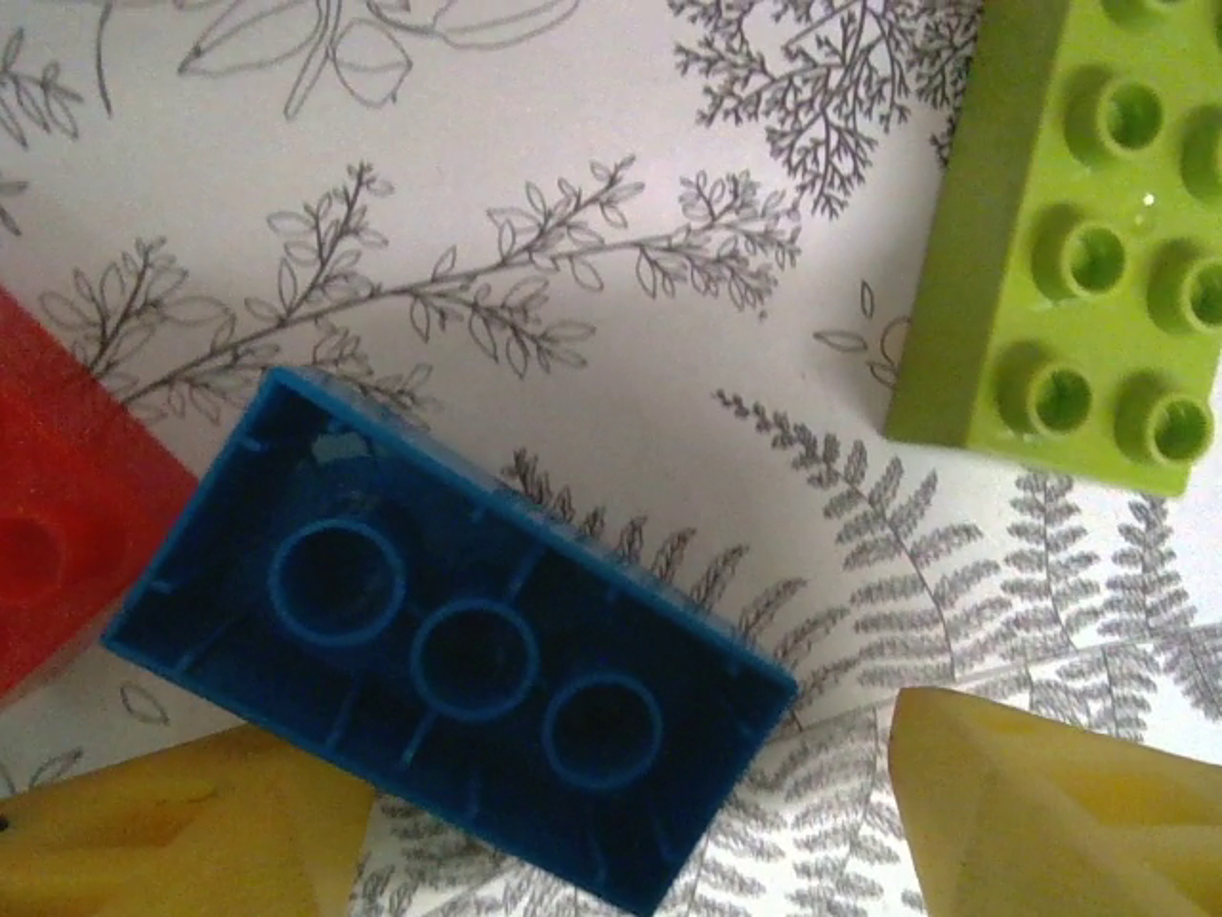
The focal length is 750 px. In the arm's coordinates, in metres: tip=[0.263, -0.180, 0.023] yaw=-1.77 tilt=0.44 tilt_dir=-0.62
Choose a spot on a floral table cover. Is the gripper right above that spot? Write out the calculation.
Floral table cover: pixel (608, 237)
Going straight down, the gripper lands at: (631, 732)
Gap right in the picture ≈ -0.001 m
Gap up in the picture ≈ 0.062 m
Picture right, in the arm's axes = (cos(yaw), sin(yaw)) = (cos(-1.77), sin(-1.77)) = (-0.198, -0.980)
Picture up, in the arm's axes = (-sin(yaw), cos(yaw)) = (0.980, -0.198)
Move = gap right * picture right + gap up * picture up = -0.001 * (-0.198, -0.980) + 0.062 * (0.980, -0.198) = (0.061, -0.011) m
Goal = tip + move = (0.263, -0.180) + (0.061, -0.011) = (0.324, -0.191) m
Length of the move = sqrt(0.061^2 + (-0.011)^2) = 0.062 m
Lined up (within 0.02 m)? 0.062 >= 0.02, so no
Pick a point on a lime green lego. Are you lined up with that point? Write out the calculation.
Lime green lego: pixel (1066, 329)
Going straight down, the gripper lands at: (631, 732)
Gap right in the picture ≈ 0.050 m
Gap up in the picture ≈ 0.048 m
Picture right, in the arm's axes = (cos(yaw), sin(yaw)) = (cos(-1.77), sin(-1.77)) = (-0.198, -0.980)
Picture up, in the arm's axes = (-sin(yaw), cos(yaw)) = (0.980, -0.198)
Move = gap right * picture right + gap up * picture up = 0.050 * (-0.198, -0.980) + 0.048 * (0.980, -0.198) = (0.037, -0.059) m
Goal = tip + move = (0.263, -0.180) + (0.037, -0.059) = (0.300, -0.239) m
Length of the move = sqrt(0.037^2 + (-0.059)^2) = 0.070 m
Lined up (within 0.02 m)? 0.070 >= 0.02, so no
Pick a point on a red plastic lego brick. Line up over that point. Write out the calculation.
Red plastic lego brick: pixel (96, 491)
Going straight down, the gripper lands at: (631, 732)
Gap right in the picture ≈ -0.056 m
Gap up in the picture ≈ 0.033 m
Picture right, in the arm's axes = (cos(yaw), sin(yaw)) = (cos(-1.77), sin(-1.77)) = (-0.198, -0.980)
Picture up, in the arm's axes = (-sin(yaw), cos(yaw)) = (0.980, -0.198)
Move = gap right * picture right + gap up * picture up = -0.056 * (-0.198, -0.980) + 0.033 * (0.980, -0.198) = (0.043, 0.048) m
Goal = tip + move = (0.263, -0.180) + (0.043, 0.048) = (0.306, -0.132) m
Length of the move = sqrt(0.043^2 + 0.048^2) = 0.064 m
Lined up to begin with (within 0.02 m)? 0.064 >= 0.02, so no
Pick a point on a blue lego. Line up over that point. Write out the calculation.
Blue lego: pixel (354, 591)
Going straight down, the gripper lands at: (631, 732)
Gap right in the picture ≈ -0.033 m
Gap up in the picture ≈ 0.020 m
Picture right, in the arm's axes = (cos(yaw), sin(yaw)) = (cos(-1.77), sin(-1.77)) = (-0.198, -0.980)
Picture up, in the arm's axes = (-sin(yaw), cos(yaw)) = (0.980, -0.198)
Move = gap right * picture right + gap up * picture up = -0.033 * (-0.198, -0.980) + 0.020 * (0.980, -0.198) = (0.026, 0.028) m
Goal = tip + move = (0.263, -0.180) + (0.026, 0.028) = (0.289, -0.152) m
Length of the move = sqrt(0.026^2 + 0.028^2) = 0.038 m
Lined up to begin with (within 0.02 m)? 0.038 >= 0.02, so no
